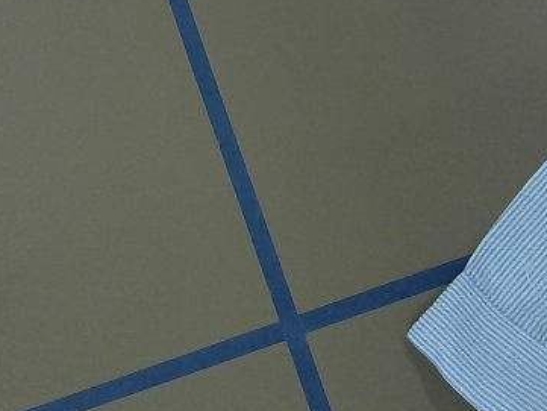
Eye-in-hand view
The real-world distance between the spot at pixel (129, 55) and the spot at pixel (123, 52) is approximately 0.4 cm.
The distance from the camera to the spot at pixel (250, 247) is 36.7 cm.
The spot at pixel (387, 399) lies at roughly 35.7 cm from the camera.
The camera sees the spot at pixel (65, 76) at a depth of 38.0 cm.
From the lens, the spot at pixel (123, 52) is about 37.9 cm away.
Judging by eye, the spot at pixel (391, 270) is 36.2 cm from the camera.
The depth of the spot at pixel (173, 73) is 37.7 cm.
The spot at pixel (129, 55) has a depth from the camera of 37.9 cm.
